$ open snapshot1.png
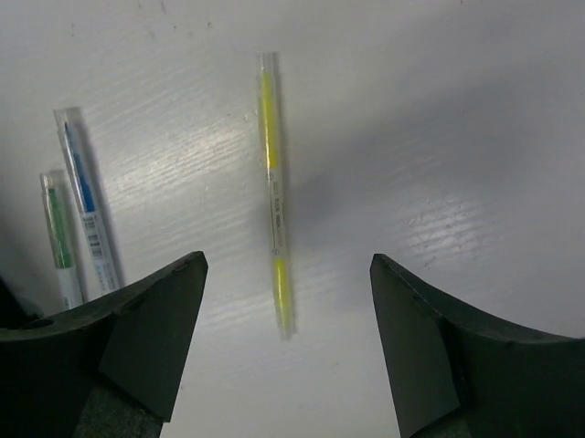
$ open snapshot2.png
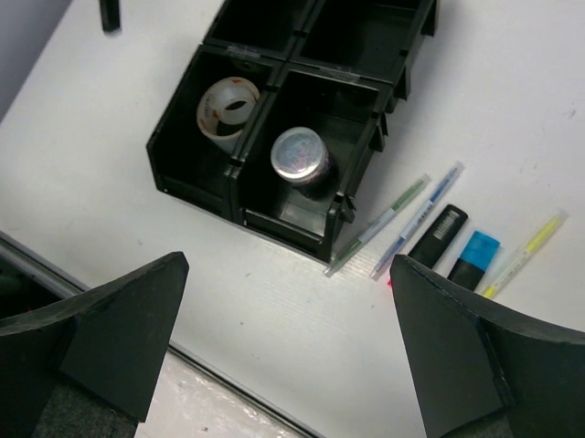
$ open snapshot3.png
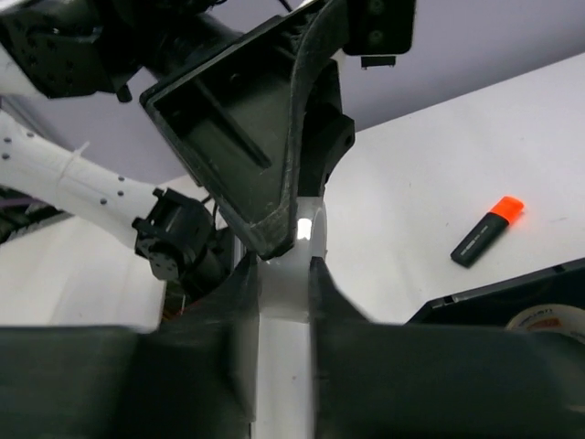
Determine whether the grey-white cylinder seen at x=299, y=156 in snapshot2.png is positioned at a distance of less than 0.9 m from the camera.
yes
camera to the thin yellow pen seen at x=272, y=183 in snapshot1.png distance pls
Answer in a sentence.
The thin yellow pen seen at x=272, y=183 in snapshot1.png appears at a camera distance of 0.186 m.
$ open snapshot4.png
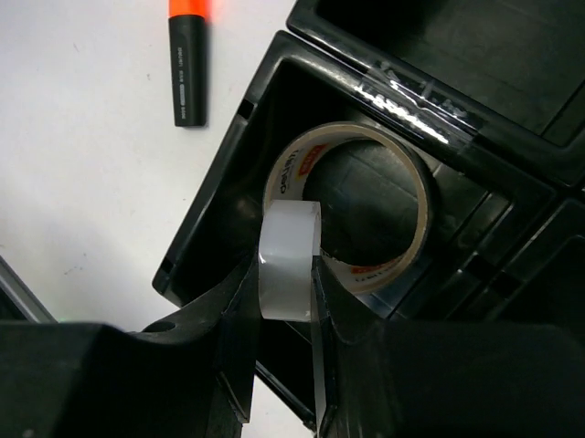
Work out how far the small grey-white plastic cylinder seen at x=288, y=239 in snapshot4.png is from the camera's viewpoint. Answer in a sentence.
Looking through the camera, the small grey-white plastic cylinder seen at x=288, y=239 in snapshot4.png is about 0.136 m away.
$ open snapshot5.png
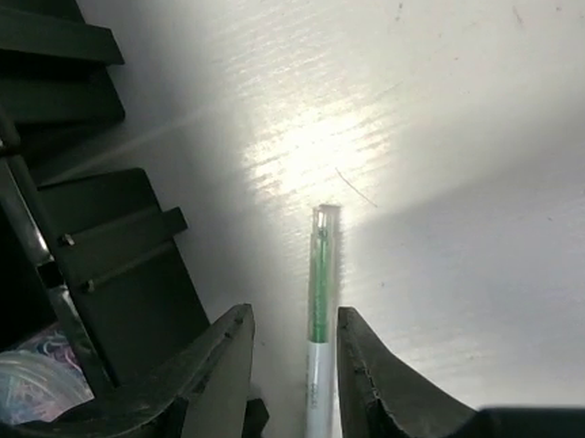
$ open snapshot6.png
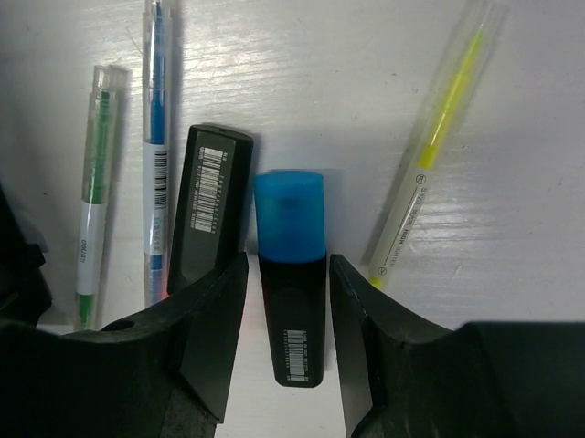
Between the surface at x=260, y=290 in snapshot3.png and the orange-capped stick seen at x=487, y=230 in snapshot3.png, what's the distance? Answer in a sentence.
As the crow flies, the surface at x=260, y=290 in snapshot3.png to the orange-capped stick seen at x=487, y=230 in snapshot3.png is 0.351 m.
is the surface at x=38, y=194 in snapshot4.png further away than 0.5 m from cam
no
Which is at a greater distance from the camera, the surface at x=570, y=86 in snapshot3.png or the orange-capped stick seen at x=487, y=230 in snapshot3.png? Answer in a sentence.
From the camera's viewpoint, the farther of the surface at x=570, y=86 in snapshot3.png and the orange-capped stick seen at x=487, y=230 in snapshot3.png is the surface at x=570, y=86 in snapshot3.png.
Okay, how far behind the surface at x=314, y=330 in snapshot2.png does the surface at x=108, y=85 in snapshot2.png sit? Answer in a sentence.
The depth of the surface at x=108, y=85 in snapshot2.png minus the depth of the surface at x=314, y=330 in snapshot2.png comes out to 0.185 m.
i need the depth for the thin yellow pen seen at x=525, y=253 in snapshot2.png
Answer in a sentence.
The z-distance from the camera to the thin yellow pen seen at x=525, y=253 in snapshot2.png is 0.339 m.
